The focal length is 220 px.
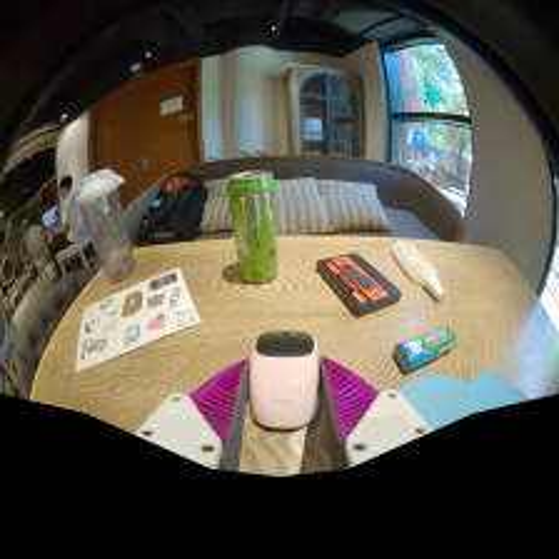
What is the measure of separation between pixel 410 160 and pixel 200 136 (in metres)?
2.320

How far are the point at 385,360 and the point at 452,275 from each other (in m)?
0.262

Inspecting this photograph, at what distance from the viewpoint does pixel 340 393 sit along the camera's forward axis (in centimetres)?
10.4

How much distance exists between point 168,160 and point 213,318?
9.381 feet

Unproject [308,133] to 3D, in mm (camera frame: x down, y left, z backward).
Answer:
(-1532, -298, -1915)

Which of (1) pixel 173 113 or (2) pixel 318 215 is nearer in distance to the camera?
(2) pixel 318 215

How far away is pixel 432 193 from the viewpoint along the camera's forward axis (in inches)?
36.90

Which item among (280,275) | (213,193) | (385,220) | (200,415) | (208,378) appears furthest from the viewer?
(213,193)

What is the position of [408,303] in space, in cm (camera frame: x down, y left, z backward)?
(3.4, -18.1, -26.9)

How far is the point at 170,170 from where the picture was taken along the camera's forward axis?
2.312 metres

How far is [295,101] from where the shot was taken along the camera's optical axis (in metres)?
1.715

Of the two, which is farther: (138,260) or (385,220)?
(385,220)

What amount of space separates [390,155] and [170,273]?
2257mm

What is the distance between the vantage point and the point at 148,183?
7.611 feet

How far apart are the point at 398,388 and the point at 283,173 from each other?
1282 millimetres

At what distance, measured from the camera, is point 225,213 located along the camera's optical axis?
104.5 cm

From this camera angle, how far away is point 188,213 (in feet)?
3.348

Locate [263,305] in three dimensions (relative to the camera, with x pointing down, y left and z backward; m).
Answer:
(0.034, 0.021, -0.281)

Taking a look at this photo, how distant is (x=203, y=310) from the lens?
0.904 ft

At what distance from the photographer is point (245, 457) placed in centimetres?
12.8

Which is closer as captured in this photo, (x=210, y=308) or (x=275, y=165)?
(x=210, y=308)

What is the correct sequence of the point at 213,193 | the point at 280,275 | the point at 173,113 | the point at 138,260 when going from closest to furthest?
the point at 280,275
the point at 138,260
the point at 213,193
the point at 173,113

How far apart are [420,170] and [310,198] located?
132.7 centimetres
